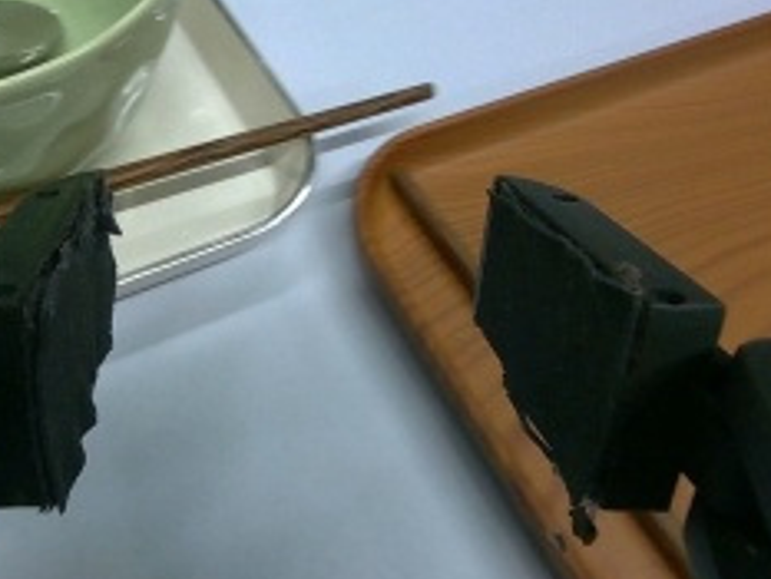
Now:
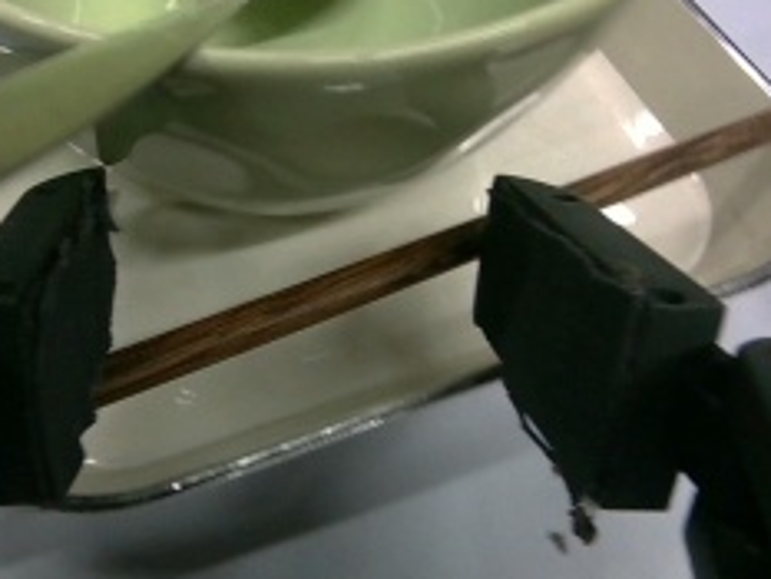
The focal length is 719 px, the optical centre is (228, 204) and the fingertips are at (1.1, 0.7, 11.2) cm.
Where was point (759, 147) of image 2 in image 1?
[276, 147]
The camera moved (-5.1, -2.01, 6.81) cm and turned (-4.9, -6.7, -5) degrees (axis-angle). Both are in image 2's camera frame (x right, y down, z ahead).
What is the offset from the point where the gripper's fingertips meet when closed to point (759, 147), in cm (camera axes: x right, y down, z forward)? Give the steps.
In image 1: (276, 147)
Lens distortion: small
With the camera's turn undone = (276, 147) rotated by (4.9, 6.7, 5) degrees = (370, 91)
Disparity in x = 370 - 759 = -389 px
Pixels from centre = 370 - 228 = 142 px
Depth = (focal length * move right - pixels from centre * move ahead) / disparity = (719 * (-5.1) - 142 * 6.81) / (-389) = (-3666.9 - 967.02) / (-389) = -4633.92 / (-389) = 11.9 cm
Right of the camera = (x - centre x) * depth / focal length = (759 - 228) * 11.9 / 719 = 8.8 cm
Down from the camera = (y - centre y) * depth / focal length = (147 - 204) * 11.9 / 719 = -0.9 cm
From the fingertips = (right, down, depth) - fingertips = (8.8, -0.9, 11.9) - (1.1, 0.7, 11.2) = (7.7, -1.6, 0.7) cm
Between the fingers? no
